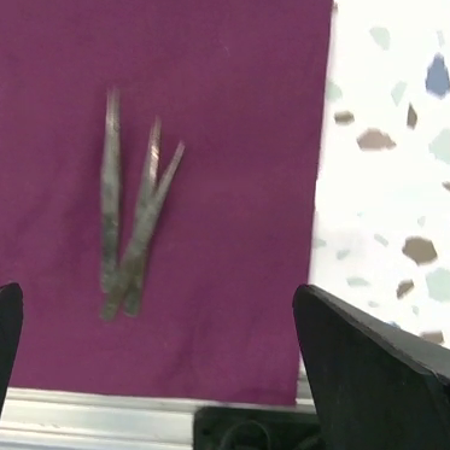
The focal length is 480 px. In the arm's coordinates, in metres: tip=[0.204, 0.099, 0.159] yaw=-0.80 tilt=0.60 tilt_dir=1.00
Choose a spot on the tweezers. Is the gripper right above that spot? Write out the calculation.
Tweezers: at (121, 281)
Where the gripper would land: (196, 197)
Error right in the picture ~ -0.049 m
Error up in the picture ~ -0.057 m
Picture right, in the arm's axes = (cos(yaw), sin(yaw)) = (cos(-0.80), sin(-0.80)) = (0.697, -0.717)
Picture up, in the arm's axes = (-sin(yaw), cos(yaw)) = (0.717, 0.697)
Move = error right * picture right + error up * picture up = -0.049 * (0.697, -0.717) + (-0.057) * (0.717, 0.697) = (-0.075, -0.005) m
New position = tip + move = (0.204, 0.099) + (-0.075, -0.005) = (0.129, 0.094) m
Distance to move = sqrt((-0.075)**2 + (-0.005)**2) = 0.075 m
Lined up (within 0.02 m)? 0.075 >= 0.02, so no
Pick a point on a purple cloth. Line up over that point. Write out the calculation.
Purple cloth: at (0, 40)
Where the gripper would land: (196, 197)
Error right in the picture ~ -0.115 m
Error up in the picture ~ 0.091 m
Picture right, in the arm's axes = (cos(yaw), sin(yaw)) = (cos(-0.80), sin(-0.80)) = (0.697, -0.717)
Picture up, in the arm's axes = (-sin(yaw), cos(yaw)) = (0.717, 0.697)
Move = error right * picture right + error up * picture up = -0.115 * (0.697, -0.717) + 0.091 * (0.717, 0.697) = (-0.015, 0.146) m
New position = tip + move = (0.204, 0.099) + (-0.015, 0.146) = (0.189, 0.245) m
Distance to move = sqrt((-0.015)**2 + 0.146**2) = 0.147 m
Lined up already (within 0.02 m)? 0.147 >= 0.02, so no
